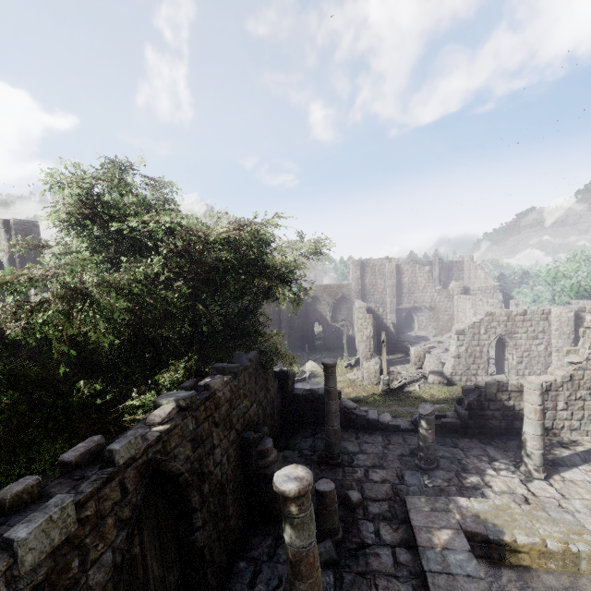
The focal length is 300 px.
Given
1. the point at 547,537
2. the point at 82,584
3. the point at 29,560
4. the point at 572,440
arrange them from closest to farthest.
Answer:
the point at 29,560, the point at 82,584, the point at 547,537, the point at 572,440

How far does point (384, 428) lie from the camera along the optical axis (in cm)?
1366

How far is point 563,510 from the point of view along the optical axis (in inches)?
325

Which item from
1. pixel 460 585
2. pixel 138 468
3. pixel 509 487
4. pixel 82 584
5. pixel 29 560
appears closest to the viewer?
pixel 29 560

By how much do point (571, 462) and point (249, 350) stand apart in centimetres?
1235

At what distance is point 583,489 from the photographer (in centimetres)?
942

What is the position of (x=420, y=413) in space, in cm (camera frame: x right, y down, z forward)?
(459, 432, 1085)

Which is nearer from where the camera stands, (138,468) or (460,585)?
(138,468)

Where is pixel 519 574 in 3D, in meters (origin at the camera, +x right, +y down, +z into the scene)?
(5.43, 6.78, 7.17)

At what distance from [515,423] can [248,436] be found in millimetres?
11493

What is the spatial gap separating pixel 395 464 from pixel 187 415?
885cm

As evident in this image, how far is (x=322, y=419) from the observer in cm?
1416

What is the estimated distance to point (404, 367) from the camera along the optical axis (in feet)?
95.8

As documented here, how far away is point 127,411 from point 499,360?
2752 centimetres

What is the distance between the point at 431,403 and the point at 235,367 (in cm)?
1746

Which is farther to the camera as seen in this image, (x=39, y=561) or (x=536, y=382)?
(x=536, y=382)

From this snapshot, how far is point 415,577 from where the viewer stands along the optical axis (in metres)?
6.90

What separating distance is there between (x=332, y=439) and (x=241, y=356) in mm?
5018

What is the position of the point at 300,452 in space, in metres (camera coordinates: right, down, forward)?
(0.21, 6.52, 12.23)

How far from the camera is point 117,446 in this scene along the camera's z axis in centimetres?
434

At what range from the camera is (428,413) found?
420 inches

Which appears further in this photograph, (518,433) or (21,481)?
(518,433)

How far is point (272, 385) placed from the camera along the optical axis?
1224cm
